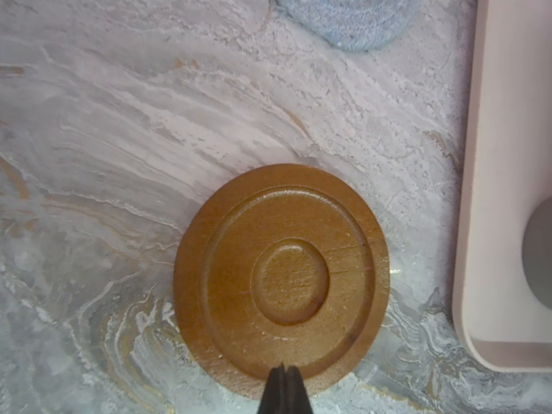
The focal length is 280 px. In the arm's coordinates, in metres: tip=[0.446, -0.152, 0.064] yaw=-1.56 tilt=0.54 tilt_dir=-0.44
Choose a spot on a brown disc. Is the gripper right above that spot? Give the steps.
Brown disc: pixel (281, 284)
Going straight down, the gripper lands at: (260, 334)
Error right in the picture ~ 0.010 m
Error up in the picture ~ 0.022 m
Picture right, in the arm's axes = (cos(yaw), sin(yaw)) = (cos(-1.56), sin(-1.56)) = (0.011, -1.000)
Picture up, in the arm's axes = (-sin(yaw), cos(yaw)) = (1.000, 0.011)
Move = error right * picture right + error up * picture up = 0.010 * (0.011, -1.000) + 0.022 * (1.000, 0.011) = (0.022, -0.010) m
Target = tip + move = (0.446, -0.152) + (0.022, -0.010) = (0.468, -0.162) m
Distance to move = sqrt(0.022**2 + (-0.010)**2) = 0.024 m
Lined up (within 0.02 m)? 0.024 >= 0.02, so no
